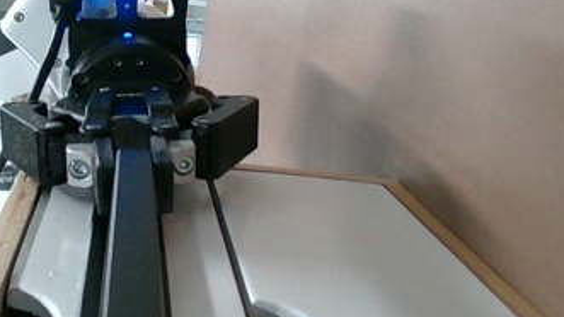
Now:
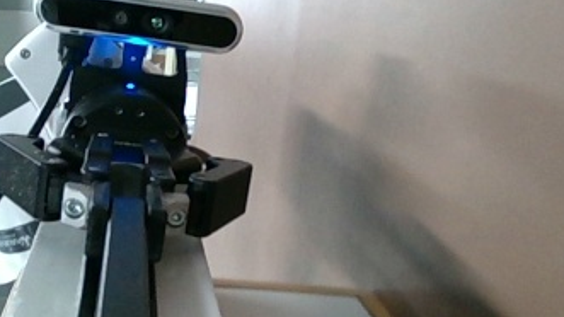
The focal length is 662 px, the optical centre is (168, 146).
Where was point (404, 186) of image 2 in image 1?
[442, 68]
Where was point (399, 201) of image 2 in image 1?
[435, 85]
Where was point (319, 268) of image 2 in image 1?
[337, 173]
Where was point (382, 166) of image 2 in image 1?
[416, 52]
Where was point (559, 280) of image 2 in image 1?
out of view
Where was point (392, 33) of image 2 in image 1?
out of view
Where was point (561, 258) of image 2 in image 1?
out of view
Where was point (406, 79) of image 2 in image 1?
out of view
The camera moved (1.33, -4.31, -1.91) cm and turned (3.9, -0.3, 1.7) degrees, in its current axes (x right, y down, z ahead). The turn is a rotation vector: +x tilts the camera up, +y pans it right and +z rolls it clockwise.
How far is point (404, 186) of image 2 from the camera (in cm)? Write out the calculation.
Match in image 1: (442, 68)
Lens distortion: small
Corrected for the turn = (442, 68) rotated by (-3.9, 0.3, -1.7) degrees = (443, 105)
Shift in y = 105 − 186 = -81 px
Pixels from centre = 105 − 146 = -41 px
Depth = (focal length × move down − pixels from centre × move ahead) ÷ shift = (662 × (-4.31) − (-41) × (-1.91)) ÷ (-81) = (-2853.22 − 78.31) ÷ (-81) = -2931.53 ÷ (-81) = 36.2 cm
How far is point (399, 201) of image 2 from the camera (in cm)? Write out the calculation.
Match in image 1: (435, 85)
Lens distortion: small
Corrected for the turn = (435, 85) rotated by (-3.9, 0.3, -1.7) degrees = (437, 122)
Shift in y = 122 − 201 = -79 px
Pixels from centre = 122 − 146 = -24 px
Depth = (focal length × move down − pixels from centre × move ahead) ÷ shift = (662 × (-4.31) − (-24) × (-1.91)) ÷ (-79) = (-2853.22 − 45.84) ÷ (-79) = -2899.06 ÷ (-79) = 36.7 cm
